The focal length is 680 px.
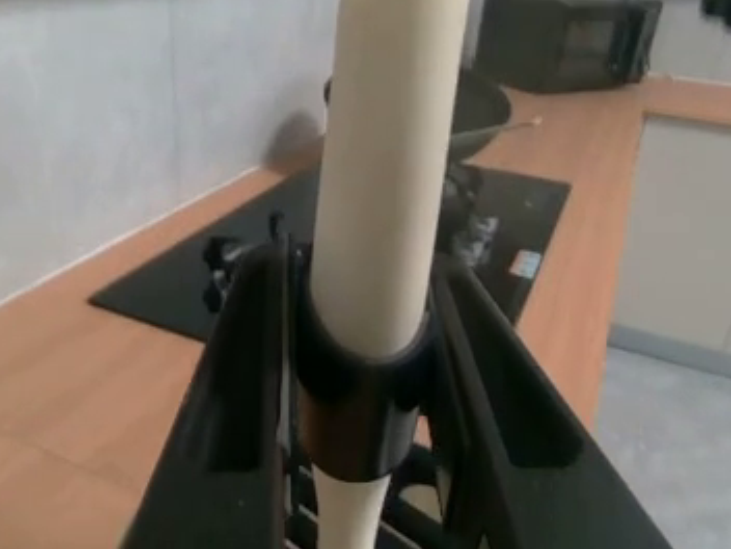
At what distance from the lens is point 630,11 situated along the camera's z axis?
159.6 centimetres

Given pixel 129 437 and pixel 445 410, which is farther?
pixel 129 437

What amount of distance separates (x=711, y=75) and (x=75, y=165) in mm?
1631

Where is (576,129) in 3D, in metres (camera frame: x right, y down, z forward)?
(0.394, -0.270, 1.327)

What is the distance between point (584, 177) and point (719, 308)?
35.40 inches

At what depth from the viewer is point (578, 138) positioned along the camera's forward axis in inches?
50.62

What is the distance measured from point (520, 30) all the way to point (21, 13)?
1302 mm

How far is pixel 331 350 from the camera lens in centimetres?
10.2

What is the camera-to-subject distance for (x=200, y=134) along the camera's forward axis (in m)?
0.833

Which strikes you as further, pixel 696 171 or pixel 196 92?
pixel 696 171

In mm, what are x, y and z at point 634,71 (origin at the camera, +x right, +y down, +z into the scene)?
(636, -480, 1690)

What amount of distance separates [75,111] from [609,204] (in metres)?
0.721

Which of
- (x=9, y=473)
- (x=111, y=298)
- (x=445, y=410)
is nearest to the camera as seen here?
(x=445, y=410)

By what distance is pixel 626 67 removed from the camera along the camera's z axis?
1647 millimetres

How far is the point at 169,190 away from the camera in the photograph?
80.6cm

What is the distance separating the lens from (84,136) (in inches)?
26.06

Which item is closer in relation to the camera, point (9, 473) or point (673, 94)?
point (9, 473)

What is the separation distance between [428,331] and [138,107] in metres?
0.692

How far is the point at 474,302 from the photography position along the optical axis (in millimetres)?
108

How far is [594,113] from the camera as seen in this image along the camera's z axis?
145.9 cm

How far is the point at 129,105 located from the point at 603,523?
0.720 metres

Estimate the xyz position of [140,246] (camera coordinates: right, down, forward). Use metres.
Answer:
(-0.252, -0.031, 0.744)

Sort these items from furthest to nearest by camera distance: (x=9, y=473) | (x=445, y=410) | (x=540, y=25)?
(x=540, y=25) > (x=9, y=473) > (x=445, y=410)
